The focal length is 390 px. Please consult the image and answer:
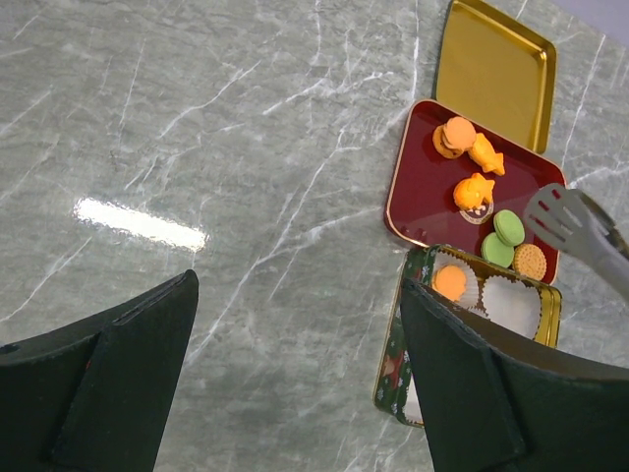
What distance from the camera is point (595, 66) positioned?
572 millimetres

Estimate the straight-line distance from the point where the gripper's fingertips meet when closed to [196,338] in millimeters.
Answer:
223

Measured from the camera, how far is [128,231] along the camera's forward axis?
33.1 centimetres

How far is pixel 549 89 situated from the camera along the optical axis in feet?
1.70

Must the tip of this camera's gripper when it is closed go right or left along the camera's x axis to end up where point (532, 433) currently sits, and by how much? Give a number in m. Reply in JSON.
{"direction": "right", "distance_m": 0.041}

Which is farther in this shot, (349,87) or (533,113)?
(533,113)

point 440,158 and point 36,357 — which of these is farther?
point 440,158

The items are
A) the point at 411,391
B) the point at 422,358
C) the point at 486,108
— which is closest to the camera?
the point at 422,358

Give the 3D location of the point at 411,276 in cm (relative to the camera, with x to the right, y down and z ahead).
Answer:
(10.0, 3.9, 39.4)

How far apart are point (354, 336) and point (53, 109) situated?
13.41 inches

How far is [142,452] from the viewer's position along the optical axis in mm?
104

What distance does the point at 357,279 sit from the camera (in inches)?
15.54

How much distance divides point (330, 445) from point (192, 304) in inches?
11.22

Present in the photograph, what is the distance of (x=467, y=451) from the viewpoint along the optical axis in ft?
0.28

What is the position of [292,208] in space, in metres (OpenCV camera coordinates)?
(-0.021, -0.029, 0.382)

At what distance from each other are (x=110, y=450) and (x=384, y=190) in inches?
14.54

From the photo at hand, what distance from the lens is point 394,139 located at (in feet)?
1.42

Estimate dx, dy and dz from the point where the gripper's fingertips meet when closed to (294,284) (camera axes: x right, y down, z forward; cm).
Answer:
(-1.2, 2.7, 22.3)

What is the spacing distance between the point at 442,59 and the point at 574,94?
23.3cm

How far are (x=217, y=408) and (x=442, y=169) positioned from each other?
0.35m

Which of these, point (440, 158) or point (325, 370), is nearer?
point (325, 370)

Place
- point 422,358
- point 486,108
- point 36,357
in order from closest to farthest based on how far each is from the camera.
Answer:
point 36,357, point 422,358, point 486,108

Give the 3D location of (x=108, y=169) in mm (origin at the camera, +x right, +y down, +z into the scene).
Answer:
(-178, -60, 332)

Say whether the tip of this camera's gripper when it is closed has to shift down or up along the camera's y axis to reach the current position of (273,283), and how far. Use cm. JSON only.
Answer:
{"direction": "down", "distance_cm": 2.5}

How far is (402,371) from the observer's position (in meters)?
0.35

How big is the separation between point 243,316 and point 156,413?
241 mm

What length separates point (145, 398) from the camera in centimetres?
10.6
